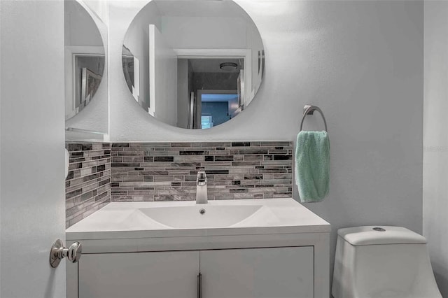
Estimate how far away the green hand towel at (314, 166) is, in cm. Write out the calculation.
Edge pixels: (312, 130), (312, 202)
Actual size ≈ 34.1 cm
Apparent size = 202 - 130 = 72 px
Focal length ≈ 320 px
Distance = focal length · actual size / apparent size = 320 · 34.1 / 72 = 151.6 cm
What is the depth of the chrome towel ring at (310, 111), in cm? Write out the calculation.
Edge pixels: (299, 126), (327, 126)
Actual size ≈ 14.0 cm
Apparent size = 327 - 299 = 28 px
Distance = focal length · actual size / apparent size = 320 · 14.0 / 28 = 160.0 cm
